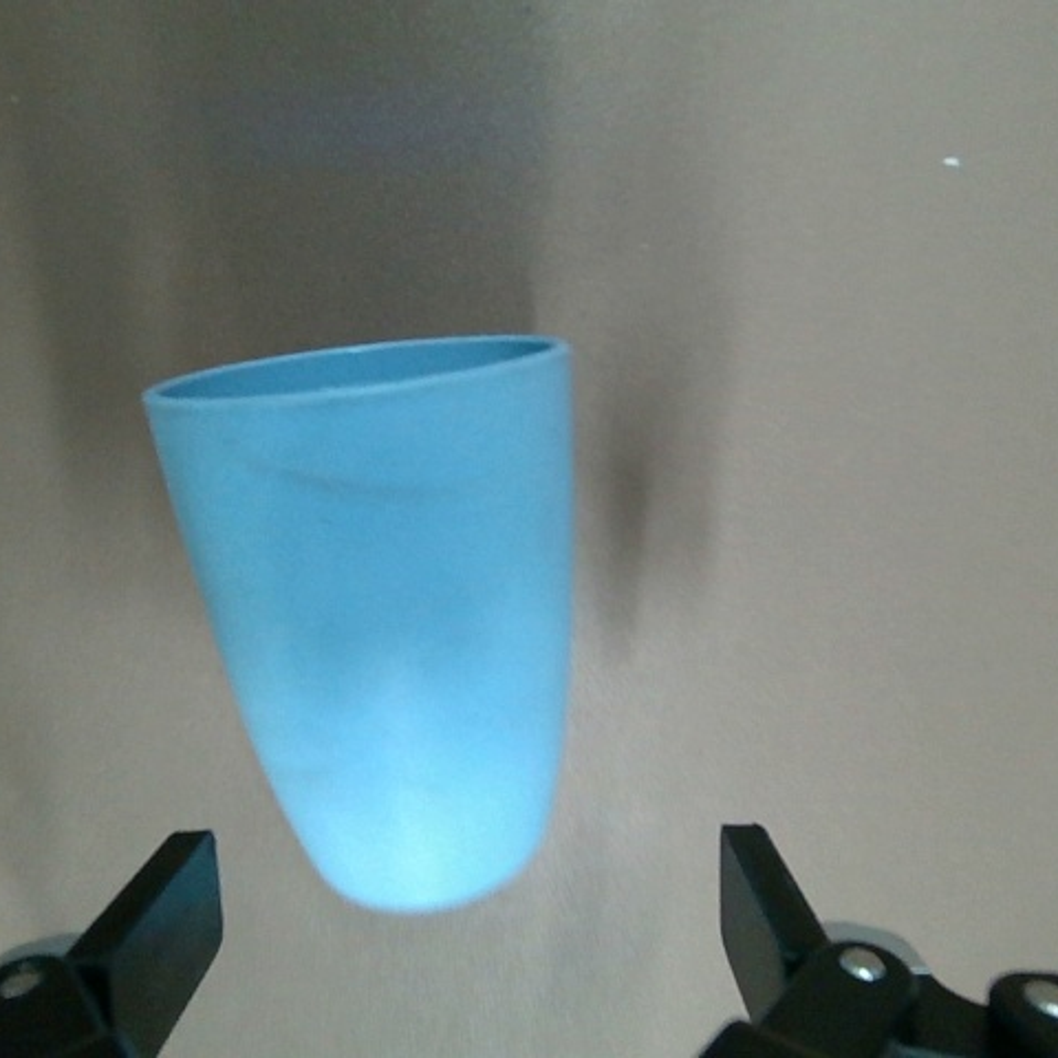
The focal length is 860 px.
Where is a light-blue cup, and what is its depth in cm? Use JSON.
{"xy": [373, 494], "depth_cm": 12.4}
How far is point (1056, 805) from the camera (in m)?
0.23
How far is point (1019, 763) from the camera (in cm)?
23.1
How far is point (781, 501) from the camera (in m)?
0.21
